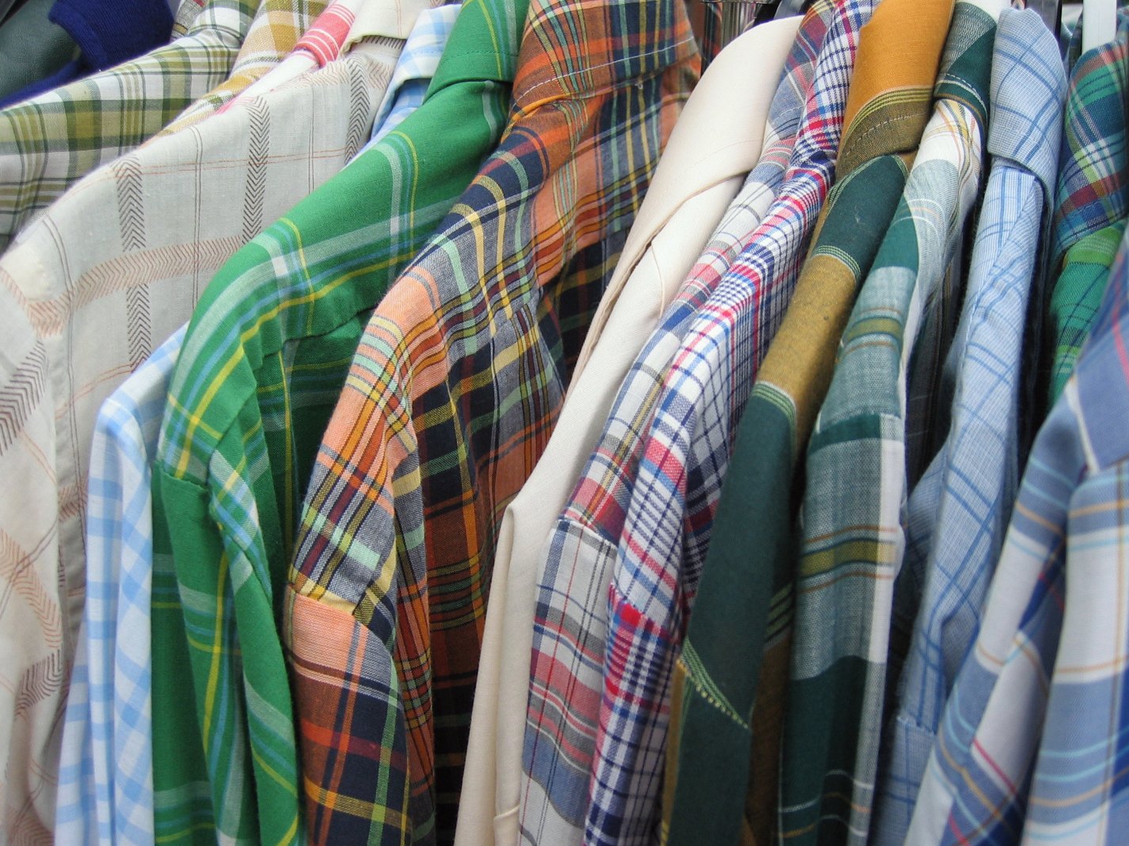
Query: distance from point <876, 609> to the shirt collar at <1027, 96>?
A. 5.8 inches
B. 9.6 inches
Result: B
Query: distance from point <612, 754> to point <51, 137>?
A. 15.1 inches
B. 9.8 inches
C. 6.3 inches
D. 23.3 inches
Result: A
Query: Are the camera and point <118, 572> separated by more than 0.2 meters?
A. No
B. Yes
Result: B
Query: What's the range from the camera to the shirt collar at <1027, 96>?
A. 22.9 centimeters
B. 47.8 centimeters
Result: B
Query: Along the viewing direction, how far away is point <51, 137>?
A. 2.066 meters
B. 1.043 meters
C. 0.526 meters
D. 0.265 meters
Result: C
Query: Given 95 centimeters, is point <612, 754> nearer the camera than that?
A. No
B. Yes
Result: B
